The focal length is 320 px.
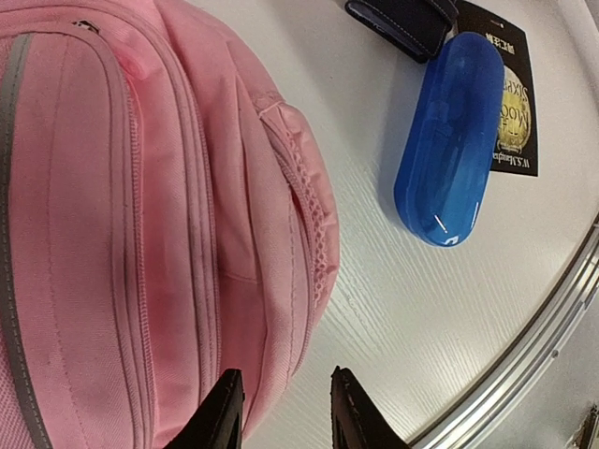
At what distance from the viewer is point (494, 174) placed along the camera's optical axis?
235 millimetres

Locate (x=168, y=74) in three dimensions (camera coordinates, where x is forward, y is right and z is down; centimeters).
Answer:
(13.6, -6.0, -7.0)

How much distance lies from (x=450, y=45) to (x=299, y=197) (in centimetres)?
15.6

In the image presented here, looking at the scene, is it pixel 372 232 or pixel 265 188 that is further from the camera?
pixel 372 232

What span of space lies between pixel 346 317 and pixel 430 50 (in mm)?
198

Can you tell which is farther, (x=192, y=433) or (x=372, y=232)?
(x=372, y=232)

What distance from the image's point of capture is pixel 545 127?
0.25 metres

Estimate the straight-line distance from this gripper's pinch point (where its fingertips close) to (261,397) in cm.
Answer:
7.9

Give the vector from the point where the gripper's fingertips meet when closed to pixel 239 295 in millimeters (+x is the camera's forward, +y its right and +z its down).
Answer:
(60, -26, -14)

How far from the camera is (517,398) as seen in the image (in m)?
0.28

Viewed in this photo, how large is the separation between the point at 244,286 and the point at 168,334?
4.5 centimetres

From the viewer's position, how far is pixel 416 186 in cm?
18.6

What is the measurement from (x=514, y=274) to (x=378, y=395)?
0.573 ft

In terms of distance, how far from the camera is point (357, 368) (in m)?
0.22

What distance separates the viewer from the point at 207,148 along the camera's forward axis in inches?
5.79

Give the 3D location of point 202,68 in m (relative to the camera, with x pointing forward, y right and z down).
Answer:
(0.143, -0.044, -0.075)

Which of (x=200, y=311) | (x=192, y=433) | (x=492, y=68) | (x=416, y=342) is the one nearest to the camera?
(x=192, y=433)

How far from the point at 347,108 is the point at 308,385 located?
197mm

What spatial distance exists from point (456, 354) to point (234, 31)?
1.024 ft

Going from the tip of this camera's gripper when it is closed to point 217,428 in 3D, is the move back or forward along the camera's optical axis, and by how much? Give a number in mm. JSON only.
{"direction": "back", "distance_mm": 33}

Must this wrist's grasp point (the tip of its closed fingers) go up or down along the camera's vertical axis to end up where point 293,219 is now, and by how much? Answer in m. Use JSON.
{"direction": "up", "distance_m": 0.051}

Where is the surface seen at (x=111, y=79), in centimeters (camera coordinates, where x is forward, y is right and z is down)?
(12.6, -8.6, -6.6)

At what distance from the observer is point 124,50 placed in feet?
0.43

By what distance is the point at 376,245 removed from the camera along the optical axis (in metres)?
0.21

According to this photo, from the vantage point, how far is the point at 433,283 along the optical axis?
23.0cm

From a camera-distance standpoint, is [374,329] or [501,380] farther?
[501,380]

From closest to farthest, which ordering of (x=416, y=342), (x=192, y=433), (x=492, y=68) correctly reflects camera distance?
(x=192, y=433) → (x=492, y=68) → (x=416, y=342)
